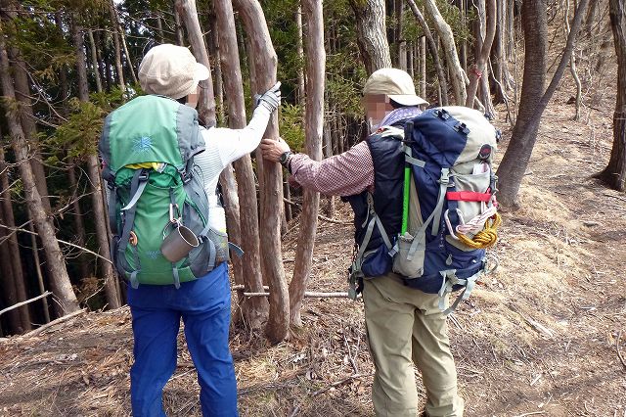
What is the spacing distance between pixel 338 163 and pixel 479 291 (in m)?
2.80

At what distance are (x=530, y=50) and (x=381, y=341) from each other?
5.50 meters

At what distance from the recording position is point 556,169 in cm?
882

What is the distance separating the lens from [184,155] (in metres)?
1.96

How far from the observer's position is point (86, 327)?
4238 mm

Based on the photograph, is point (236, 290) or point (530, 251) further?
point (530, 251)

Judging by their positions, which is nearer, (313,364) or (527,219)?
(313,364)

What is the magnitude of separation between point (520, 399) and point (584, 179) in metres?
6.35

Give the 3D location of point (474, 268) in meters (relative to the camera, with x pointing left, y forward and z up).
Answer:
(-0.82, 2.34, -0.30)

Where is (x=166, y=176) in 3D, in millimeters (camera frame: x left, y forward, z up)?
(609, 1930, 132)

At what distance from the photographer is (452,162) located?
214 cm

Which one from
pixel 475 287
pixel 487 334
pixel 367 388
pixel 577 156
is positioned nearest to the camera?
pixel 367 388

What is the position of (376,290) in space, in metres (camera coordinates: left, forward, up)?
(-0.33, 2.46, -0.43)

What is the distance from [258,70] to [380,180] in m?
1.11

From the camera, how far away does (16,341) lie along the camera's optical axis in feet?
13.7

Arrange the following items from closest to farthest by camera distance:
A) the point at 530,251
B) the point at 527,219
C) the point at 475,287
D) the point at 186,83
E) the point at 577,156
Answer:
1. the point at 186,83
2. the point at 475,287
3. the point at 530,251
4. the point at 527,219
5. the point at 577,156

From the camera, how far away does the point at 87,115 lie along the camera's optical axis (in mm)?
6281

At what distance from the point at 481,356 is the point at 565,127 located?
9.98 metres

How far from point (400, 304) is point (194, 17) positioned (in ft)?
6.88

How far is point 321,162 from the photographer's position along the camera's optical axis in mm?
2404

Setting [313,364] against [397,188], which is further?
[313,364]

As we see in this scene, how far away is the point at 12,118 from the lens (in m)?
8.00

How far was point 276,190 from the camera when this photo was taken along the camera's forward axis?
9.80ft
